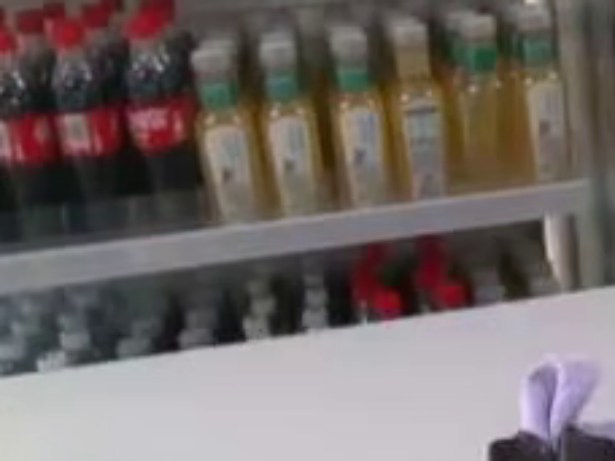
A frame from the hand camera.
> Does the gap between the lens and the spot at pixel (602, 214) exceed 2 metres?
Nope.
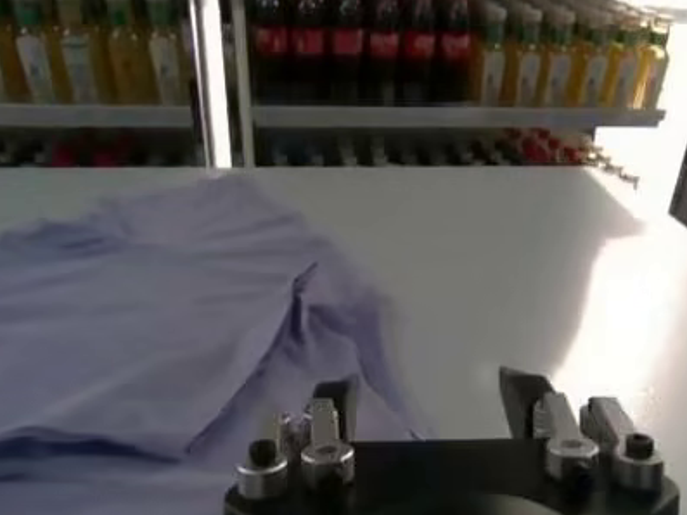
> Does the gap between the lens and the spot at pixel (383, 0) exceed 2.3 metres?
Nope.
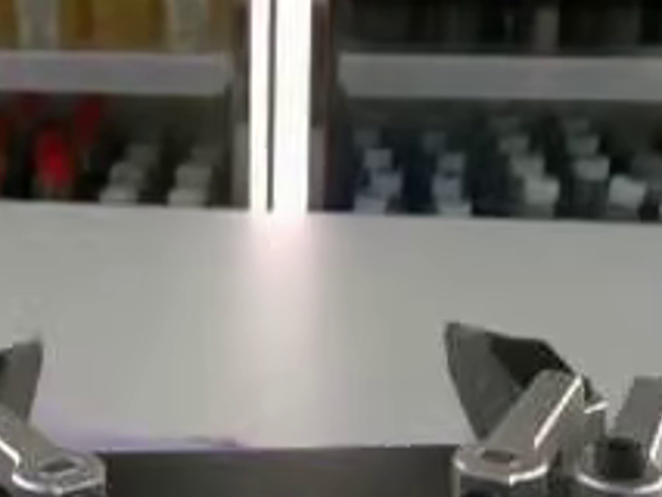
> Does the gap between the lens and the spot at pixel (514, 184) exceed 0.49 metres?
Yep.
